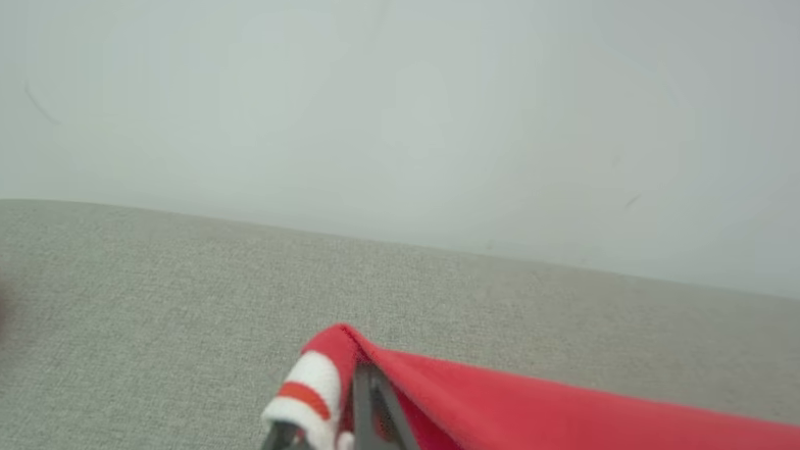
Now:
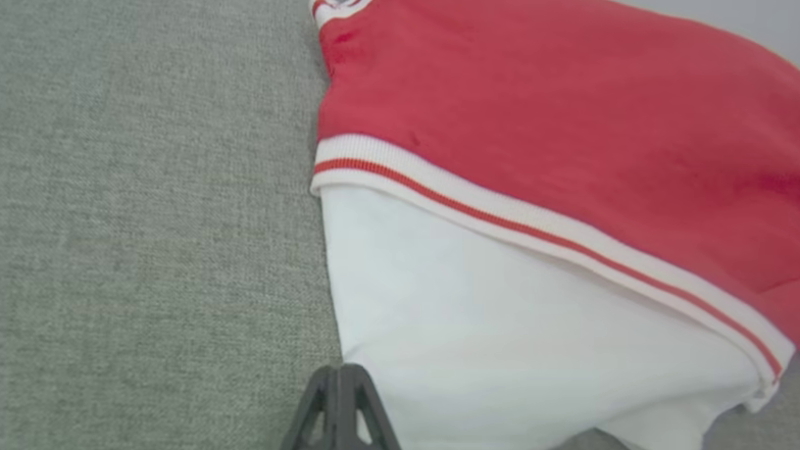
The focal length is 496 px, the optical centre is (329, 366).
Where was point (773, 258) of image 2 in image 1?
out of view
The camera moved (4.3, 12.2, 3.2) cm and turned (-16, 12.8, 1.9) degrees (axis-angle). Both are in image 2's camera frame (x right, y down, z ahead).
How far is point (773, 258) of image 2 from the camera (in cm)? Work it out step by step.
Match in image 1: out of view, so can't triangulate
Depth by eye ~ 17.3 cm
